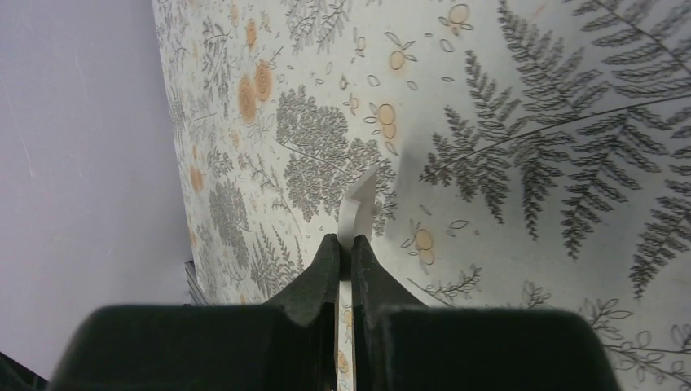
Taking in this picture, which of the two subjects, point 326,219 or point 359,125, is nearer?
point 359,125

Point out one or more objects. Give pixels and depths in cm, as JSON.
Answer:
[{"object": "thin white plate", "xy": [358, 210], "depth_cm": 12.8}]

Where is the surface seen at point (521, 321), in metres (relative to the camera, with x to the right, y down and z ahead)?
(0.016, 0.011, 0.032)

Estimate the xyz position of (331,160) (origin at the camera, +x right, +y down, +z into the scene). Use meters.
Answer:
(-0.010, -0.023, 0.209)

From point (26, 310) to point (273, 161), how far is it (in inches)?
26.16

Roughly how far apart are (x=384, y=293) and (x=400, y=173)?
8.8cm

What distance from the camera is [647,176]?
89 mm

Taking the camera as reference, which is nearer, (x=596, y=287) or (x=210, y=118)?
(x=596, y=287)

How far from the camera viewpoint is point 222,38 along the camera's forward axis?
0.322 m

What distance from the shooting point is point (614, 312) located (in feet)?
0.332

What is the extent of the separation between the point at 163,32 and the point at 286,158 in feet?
1.351

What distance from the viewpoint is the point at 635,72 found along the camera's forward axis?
0.287 ft

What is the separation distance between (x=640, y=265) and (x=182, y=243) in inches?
31.48

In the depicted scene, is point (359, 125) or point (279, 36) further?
point (279, 36)

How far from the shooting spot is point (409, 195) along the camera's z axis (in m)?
0.161

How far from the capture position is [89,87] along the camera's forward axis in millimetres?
603

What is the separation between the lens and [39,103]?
0.571 metres

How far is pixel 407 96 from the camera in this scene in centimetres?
15.1
